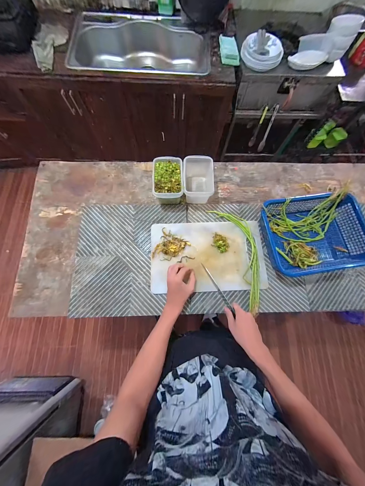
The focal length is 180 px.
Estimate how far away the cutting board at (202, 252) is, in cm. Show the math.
Endpoints: (151, 259), (263, 255)
Actual size ≈ 39.8 cm
Apparent size = √((263 − 151)² + (259 − 255)²) = 112 px
Distance = focal length × actual size ÷ apparent size = 180 × 39.8 ÷ 112 = 64.0 cm
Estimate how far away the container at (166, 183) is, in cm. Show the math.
Endpoints: (167, 156), (168, 204)
Actual size ≈ 17.9 cm
Apparent size = √((168 − 167)² + (204 − 156)²) = 48 px
Distance = focal length × actual size ÷ apparent size = 180 × 17.9 ÷ 48 = 67.1 cm
